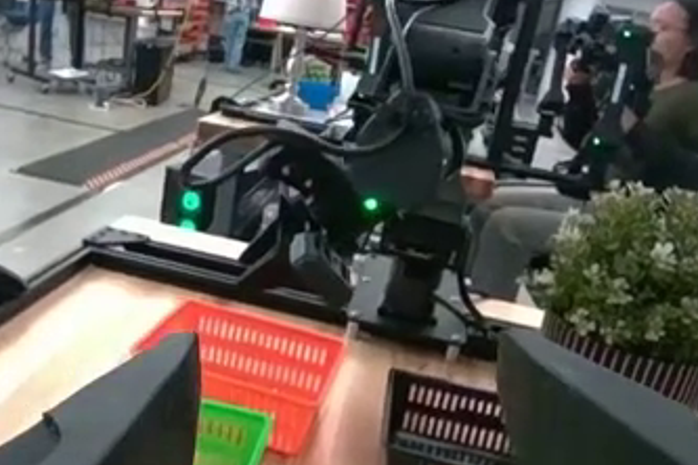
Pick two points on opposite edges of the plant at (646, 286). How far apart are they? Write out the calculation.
True span ≈ 13.0 cm
Edges: (631, 353), (668, 192)
Span in pixels = √((668 − 631)² + (353 − 192)²) = 165 px
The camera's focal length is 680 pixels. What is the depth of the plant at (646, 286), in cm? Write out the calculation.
Distance from the camera = focal length × true span ÷ span in pixels = 680 × 13.0 ÷ 165 = 53.6 cm
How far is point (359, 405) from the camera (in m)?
0.60
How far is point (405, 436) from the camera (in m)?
0.54
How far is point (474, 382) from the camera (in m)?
0.67
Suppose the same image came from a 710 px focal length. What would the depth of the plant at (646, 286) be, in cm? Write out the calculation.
Distance from the camera = focal length × true span ÷ span in pixels = 710 × 13.0 ÷ 165 = 55.9 cm
